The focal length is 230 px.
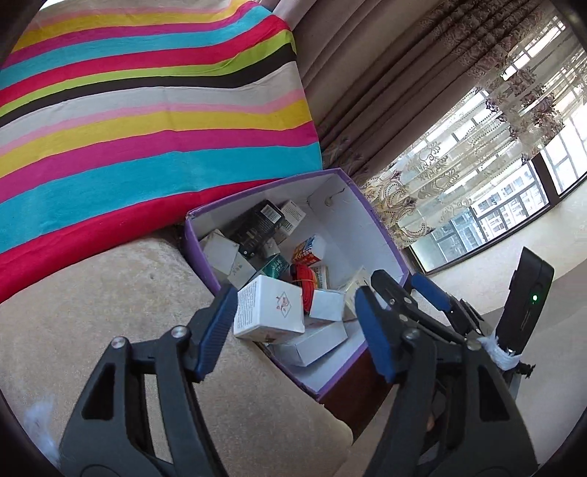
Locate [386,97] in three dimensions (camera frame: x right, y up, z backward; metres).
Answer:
(0.363, 0.528, -0.743)

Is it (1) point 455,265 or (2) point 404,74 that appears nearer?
(2) point 404,74

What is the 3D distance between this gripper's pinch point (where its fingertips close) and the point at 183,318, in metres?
0.084

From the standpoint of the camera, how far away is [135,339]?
0.100 m

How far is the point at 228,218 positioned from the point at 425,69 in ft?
2.906

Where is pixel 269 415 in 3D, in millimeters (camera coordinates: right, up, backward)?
(-18, -127, -115)

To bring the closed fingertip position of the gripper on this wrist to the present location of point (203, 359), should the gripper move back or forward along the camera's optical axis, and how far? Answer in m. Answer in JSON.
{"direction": "back", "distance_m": 0.065}

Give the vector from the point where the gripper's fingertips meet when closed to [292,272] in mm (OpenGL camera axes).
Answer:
(-5, -32, -218)

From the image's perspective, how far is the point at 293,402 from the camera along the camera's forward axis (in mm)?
137

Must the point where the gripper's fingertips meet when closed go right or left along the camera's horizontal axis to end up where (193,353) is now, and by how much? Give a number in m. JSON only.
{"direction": "left", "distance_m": 0.037}

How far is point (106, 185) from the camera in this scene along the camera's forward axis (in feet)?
0.573

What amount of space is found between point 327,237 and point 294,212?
11.2cm

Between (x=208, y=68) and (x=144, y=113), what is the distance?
0.689 ft

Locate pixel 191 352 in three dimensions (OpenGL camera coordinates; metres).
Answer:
(-0.038, -0.044, -0.067)

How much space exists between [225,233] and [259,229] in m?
0.052

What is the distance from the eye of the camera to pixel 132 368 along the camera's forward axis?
5.5cm

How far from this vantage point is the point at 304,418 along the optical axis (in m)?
0.130

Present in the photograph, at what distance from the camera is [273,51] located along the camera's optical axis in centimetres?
34.9

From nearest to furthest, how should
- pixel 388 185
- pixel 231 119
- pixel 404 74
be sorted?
1. pixel 231 119
2. pixel 404 74
3. pixel 388 185

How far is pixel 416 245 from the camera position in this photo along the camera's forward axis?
1.417 meters

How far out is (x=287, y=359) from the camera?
0.894 ft

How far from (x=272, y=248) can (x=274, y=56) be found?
14.69 inches

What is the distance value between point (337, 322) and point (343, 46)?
68.6 centimetres

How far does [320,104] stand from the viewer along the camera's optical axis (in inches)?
33.11

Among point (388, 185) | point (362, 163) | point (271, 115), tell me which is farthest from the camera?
point (388, 185)

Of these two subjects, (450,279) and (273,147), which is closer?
(273,147)

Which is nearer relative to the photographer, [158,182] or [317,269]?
[158,182]
